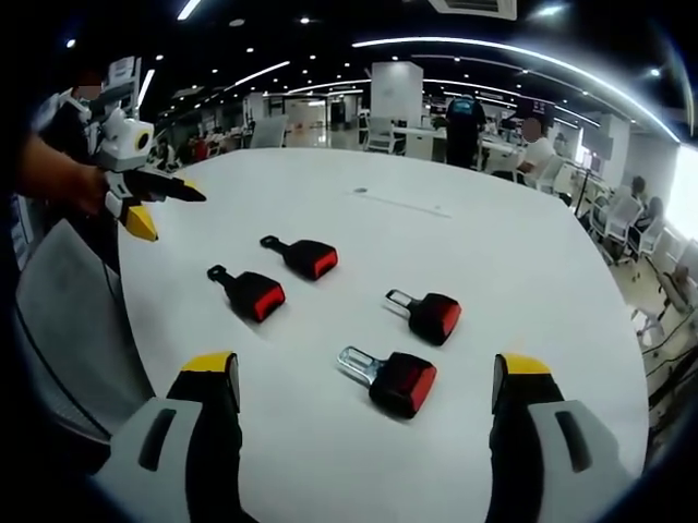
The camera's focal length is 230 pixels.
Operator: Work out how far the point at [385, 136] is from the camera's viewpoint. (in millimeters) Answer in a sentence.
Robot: The camera is separated from the point at [385, 136] by 2989 mm.
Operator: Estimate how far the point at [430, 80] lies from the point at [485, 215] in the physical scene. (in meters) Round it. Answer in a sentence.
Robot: A straight line from the point at [485, 215] to the point at [430, 80] would be 6.64 m long.
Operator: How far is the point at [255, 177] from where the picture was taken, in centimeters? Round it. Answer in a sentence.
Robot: The estimated depth of the point at [255, 177] from the camera is 90 cm.
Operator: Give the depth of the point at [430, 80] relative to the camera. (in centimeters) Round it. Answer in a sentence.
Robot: The camera sees the point at [430, 80] at a depth of 479 cm.
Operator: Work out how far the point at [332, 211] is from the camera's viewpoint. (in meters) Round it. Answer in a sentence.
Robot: The range from the camera to the point at [332, 211] is 0.55 m.
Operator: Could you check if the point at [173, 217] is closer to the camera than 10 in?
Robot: no
